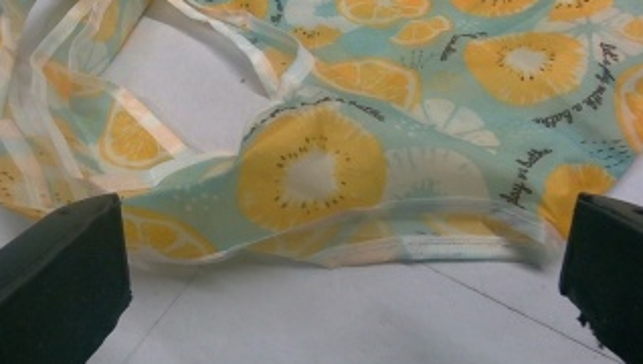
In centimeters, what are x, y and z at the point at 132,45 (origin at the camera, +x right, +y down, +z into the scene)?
(-10.7, -7.7, 24.2)

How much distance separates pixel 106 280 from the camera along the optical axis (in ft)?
0.26

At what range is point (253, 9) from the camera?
0.24 metres

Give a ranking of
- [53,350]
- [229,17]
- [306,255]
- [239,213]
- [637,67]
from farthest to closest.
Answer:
[229,17], [637,67], [306,255], [239,213], [53,350]

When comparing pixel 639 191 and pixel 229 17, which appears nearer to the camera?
pixel 639 191

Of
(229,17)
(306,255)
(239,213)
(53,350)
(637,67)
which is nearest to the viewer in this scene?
(53,350)

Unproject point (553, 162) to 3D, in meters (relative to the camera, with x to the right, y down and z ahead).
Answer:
(0.079, -0.007, 0.154)

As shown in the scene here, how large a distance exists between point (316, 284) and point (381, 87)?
93 millimetres

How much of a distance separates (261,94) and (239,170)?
0.09 metres

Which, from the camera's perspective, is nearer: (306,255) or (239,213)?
(239,213)

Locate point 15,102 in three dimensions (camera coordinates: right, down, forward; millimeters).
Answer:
(-156, -41, 215)

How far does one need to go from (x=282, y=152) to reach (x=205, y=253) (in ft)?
0.14

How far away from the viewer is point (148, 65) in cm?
23.0

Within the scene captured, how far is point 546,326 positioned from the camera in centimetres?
13.6

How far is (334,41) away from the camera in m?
0.22

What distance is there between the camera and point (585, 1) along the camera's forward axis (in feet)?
0.68

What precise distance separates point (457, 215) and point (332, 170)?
46 mm

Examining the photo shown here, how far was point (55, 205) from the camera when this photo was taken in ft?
0.50

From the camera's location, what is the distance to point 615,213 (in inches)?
3.13

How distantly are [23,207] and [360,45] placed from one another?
0.16 m

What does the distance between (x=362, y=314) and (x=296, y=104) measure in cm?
7.3

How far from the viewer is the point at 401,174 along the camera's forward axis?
14.2 centimetres
